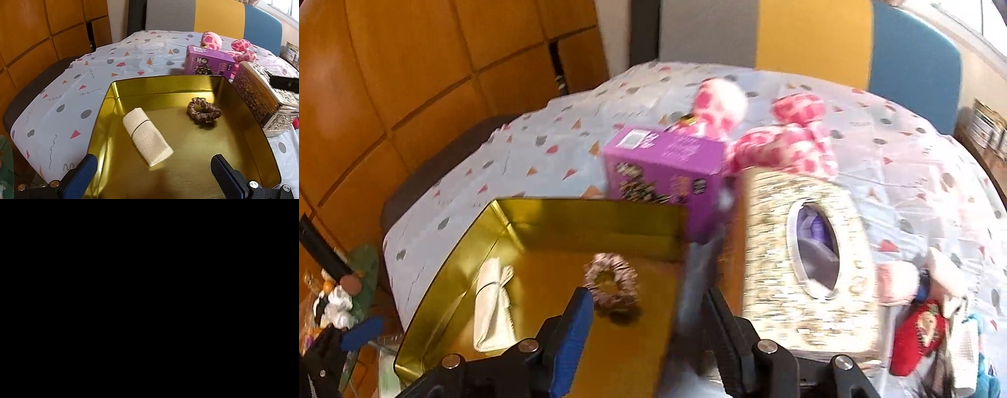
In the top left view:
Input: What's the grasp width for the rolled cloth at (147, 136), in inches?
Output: About 1.8 inches
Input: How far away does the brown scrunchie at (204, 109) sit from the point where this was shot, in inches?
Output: About 11.0 inches
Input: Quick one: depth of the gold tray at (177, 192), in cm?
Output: About 17.5 centimeters
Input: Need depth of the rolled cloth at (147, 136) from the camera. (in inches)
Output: About 8.3 inches
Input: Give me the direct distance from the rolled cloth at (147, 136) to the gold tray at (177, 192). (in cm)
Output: About 9.9 centimeters
